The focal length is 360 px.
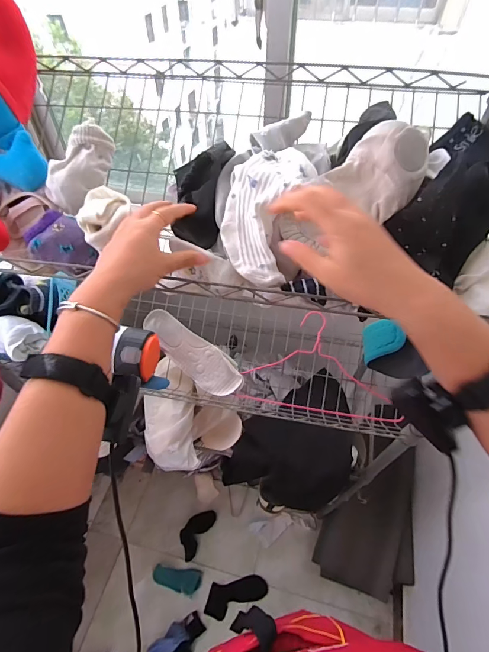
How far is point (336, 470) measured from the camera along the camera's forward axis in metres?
0.86

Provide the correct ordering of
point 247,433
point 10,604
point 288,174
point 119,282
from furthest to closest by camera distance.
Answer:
point 247,433 > point 288,174 > point 119,282 > point 10,604

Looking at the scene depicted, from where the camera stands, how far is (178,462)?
84.7 centimetres

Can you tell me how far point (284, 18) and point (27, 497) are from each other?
0.76 m

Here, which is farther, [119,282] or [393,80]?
[393,80]

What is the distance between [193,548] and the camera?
132.5cm

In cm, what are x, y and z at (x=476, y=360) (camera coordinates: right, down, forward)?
(18.9, 2.8, 29.2)

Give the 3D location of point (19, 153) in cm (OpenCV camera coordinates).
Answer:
(-31.0, -23.8, 49.6)

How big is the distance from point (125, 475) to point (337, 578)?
903mm

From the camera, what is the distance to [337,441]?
863 millimetres

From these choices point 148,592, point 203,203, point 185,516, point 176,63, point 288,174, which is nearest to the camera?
point 288,174

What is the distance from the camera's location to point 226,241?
1.423 feet

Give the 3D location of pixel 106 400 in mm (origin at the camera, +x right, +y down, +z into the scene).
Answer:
(-129, 69, 336)

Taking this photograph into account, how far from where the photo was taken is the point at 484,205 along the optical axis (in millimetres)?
425

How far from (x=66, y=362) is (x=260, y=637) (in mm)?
410

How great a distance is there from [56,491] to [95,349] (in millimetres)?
121

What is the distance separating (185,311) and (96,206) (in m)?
0.36

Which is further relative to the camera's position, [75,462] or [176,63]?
[176,63]

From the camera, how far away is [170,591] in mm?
1246

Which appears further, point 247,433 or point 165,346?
point 247,433

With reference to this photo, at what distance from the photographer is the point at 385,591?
117.7 centimetres

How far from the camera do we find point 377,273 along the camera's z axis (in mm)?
310

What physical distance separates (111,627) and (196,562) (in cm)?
33.5
